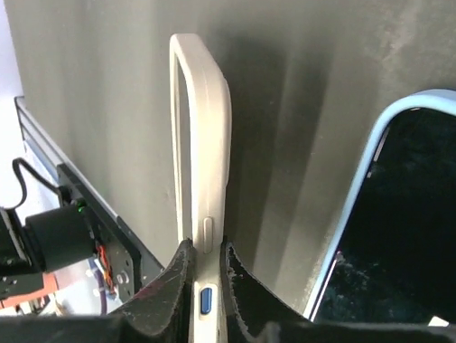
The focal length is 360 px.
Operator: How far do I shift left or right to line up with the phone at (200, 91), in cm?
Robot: 0.2 left
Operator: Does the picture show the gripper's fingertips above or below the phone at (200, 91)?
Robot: below
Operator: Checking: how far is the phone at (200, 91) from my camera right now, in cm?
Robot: 10.3
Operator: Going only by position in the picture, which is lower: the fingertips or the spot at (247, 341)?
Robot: the spot at (247, 341)
